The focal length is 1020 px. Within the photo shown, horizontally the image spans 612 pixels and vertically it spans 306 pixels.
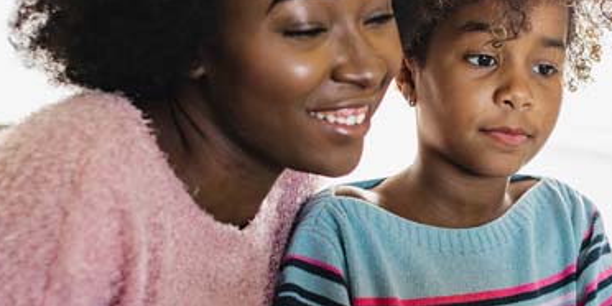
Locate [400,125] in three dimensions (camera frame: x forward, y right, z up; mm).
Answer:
(2803, 261, 75)

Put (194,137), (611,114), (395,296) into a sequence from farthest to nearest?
(611,114)
(395,296)
(194,137)

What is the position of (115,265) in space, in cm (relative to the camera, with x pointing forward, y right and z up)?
(68, -12, -7)

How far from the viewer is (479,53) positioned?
3.24 ft

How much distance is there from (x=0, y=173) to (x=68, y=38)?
132 millimetres

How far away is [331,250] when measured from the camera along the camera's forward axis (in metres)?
0.92

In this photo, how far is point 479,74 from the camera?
0.99 metres

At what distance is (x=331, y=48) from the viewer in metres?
0.77

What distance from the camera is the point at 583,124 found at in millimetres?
3298

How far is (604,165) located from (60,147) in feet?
9.11

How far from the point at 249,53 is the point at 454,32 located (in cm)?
31

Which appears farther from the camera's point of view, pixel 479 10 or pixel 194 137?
pixel 479 10

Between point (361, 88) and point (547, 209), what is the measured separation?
39 centimetres

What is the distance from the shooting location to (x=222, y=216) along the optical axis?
0.83 meters

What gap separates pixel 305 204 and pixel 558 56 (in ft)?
0.97

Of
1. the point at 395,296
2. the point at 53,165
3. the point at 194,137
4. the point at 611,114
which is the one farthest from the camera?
the point at 611,114

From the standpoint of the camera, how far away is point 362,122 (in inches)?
32.3

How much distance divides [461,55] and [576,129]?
2.43 meters

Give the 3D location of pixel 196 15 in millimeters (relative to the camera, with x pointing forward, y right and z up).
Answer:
(751, -78, 99)

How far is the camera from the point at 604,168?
10.6ft

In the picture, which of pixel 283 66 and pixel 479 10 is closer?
pixel 283 66

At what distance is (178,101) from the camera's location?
808 mm
